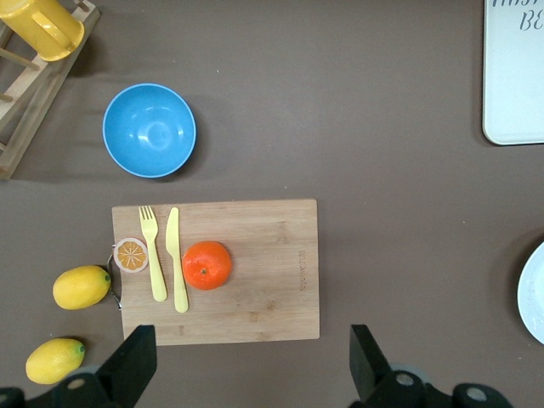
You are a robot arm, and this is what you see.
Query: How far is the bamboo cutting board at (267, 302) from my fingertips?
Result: Approx. 15.6 inches.
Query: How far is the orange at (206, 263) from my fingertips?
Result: Approx. 13.0 inches.
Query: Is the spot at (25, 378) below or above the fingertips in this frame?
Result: Below.
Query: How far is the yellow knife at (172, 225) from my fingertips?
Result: Approx. 15.7 inches.
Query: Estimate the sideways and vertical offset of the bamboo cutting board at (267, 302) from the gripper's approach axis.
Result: Left by 0.1 inches / down by 5.1 inches.
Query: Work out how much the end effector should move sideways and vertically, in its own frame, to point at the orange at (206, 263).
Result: Left by 3.5 inches / down by 1.8 inches.
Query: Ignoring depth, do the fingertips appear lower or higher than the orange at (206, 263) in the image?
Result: Lower.
